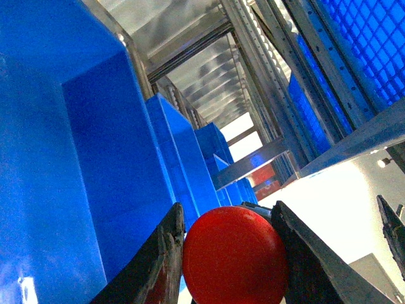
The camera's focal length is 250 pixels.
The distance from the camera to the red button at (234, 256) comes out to 8 centimeters.
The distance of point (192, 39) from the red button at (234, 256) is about 119 centimeters.
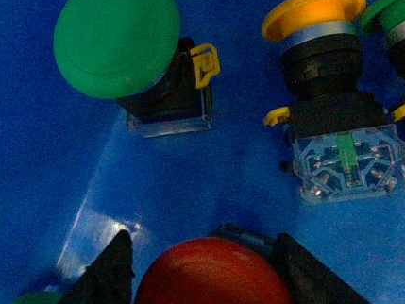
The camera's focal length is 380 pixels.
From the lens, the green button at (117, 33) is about 10 centimeters away.
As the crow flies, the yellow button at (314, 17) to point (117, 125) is 10 centimeters.
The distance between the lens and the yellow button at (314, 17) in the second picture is 14 centimeters.
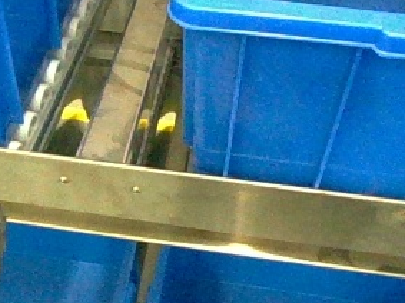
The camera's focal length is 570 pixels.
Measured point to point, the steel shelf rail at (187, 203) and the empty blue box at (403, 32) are 18 centimeters apart.
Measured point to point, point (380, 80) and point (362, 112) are 3 centimeters apart.
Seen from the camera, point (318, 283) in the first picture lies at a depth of 6 centimeters.
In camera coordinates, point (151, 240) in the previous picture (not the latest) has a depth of 17 centimeters.
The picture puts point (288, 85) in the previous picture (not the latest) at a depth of 15 centimeters.
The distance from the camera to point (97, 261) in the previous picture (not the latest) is 8 centimeters.
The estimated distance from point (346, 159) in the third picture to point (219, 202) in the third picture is 9 centimeters.
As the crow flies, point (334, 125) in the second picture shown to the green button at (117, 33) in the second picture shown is 8 centimeters.
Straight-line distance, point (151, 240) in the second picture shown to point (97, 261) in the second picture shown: 9 centimeters.
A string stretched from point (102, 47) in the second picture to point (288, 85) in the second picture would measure 8 centimeters.
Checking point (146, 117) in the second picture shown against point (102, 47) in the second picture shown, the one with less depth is point (102, 47) in the second picture shown.
